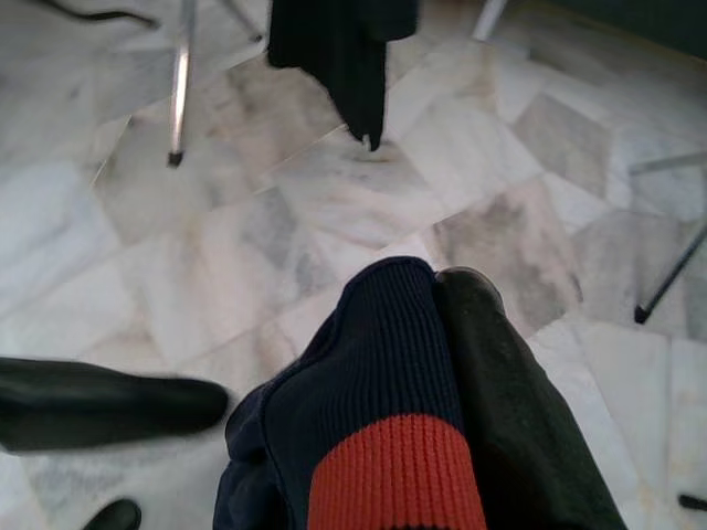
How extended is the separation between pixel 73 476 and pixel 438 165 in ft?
3.12

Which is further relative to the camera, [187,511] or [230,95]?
[230,95]

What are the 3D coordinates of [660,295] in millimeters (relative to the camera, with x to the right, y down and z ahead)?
(654, 73, 941)

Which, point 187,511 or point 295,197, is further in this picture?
point 295,197

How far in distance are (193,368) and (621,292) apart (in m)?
0.93

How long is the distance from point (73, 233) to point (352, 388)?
1.00 meters

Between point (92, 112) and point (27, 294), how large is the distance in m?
0.44

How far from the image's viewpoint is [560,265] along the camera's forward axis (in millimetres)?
1011

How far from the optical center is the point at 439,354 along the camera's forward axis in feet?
0.22

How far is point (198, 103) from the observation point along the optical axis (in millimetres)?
1064

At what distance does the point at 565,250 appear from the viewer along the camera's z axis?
1.03 metres

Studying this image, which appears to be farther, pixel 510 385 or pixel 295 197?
pixel 295 197

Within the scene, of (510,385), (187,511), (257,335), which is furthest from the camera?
(257,335)

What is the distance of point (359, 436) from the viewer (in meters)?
0.06

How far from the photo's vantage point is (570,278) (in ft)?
3.28

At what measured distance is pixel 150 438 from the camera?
14.0 centimetres

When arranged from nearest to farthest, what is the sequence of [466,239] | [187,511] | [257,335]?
[187,511], [257,335], [466,239]

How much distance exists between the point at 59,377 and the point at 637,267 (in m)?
1.19

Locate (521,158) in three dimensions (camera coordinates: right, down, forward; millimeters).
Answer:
(433, -262, 1133)

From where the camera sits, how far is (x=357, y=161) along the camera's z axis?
1.05m

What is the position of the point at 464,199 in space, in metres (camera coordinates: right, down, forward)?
(0.265, -0.146, 1.052)

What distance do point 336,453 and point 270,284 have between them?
2.794 feet

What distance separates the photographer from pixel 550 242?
103.4 cm
